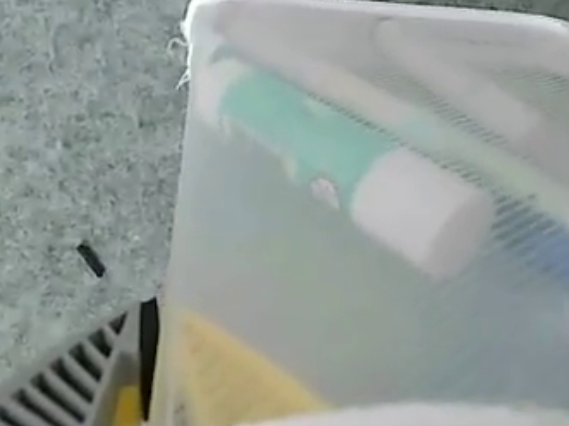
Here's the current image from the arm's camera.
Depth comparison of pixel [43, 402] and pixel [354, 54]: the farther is pixel [354, 54].
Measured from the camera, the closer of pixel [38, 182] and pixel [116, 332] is pixel [116, 332].
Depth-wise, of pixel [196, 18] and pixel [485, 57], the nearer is pixel [485, 57].
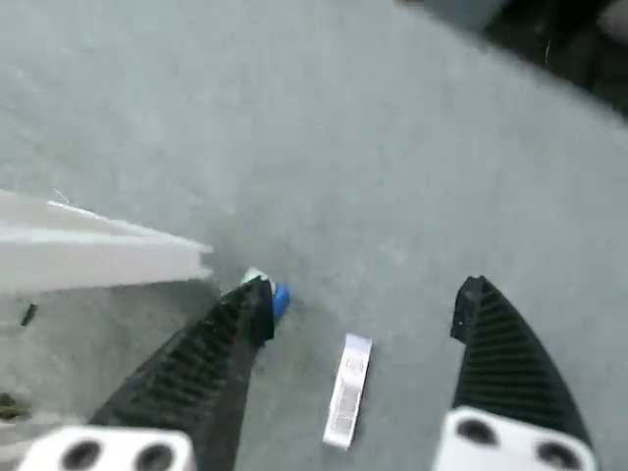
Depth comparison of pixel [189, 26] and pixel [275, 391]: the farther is pixel [189, 26].
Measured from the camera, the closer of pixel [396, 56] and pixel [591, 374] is pixel [591, 374].
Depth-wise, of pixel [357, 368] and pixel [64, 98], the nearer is pixel [357, 368].
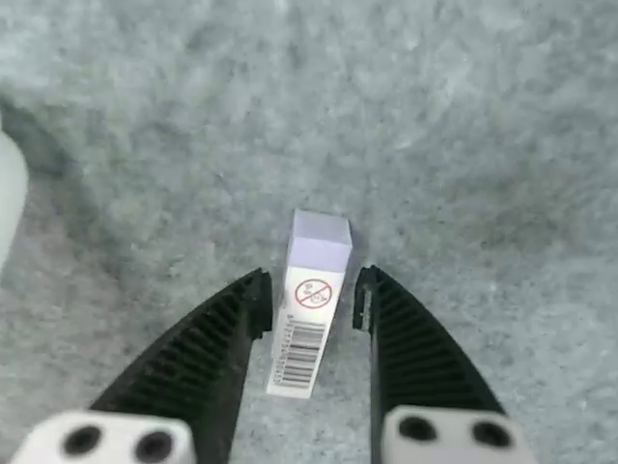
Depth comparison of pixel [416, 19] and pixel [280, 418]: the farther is pixel [280, 418].
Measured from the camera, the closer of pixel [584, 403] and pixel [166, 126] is pixel [166, 126].
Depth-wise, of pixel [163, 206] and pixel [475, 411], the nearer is pixel [475, 411].
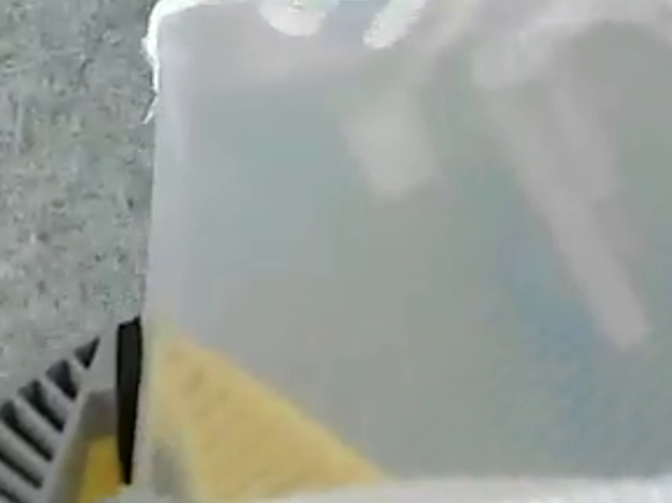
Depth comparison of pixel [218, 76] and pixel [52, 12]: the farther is pixel [52, 12].
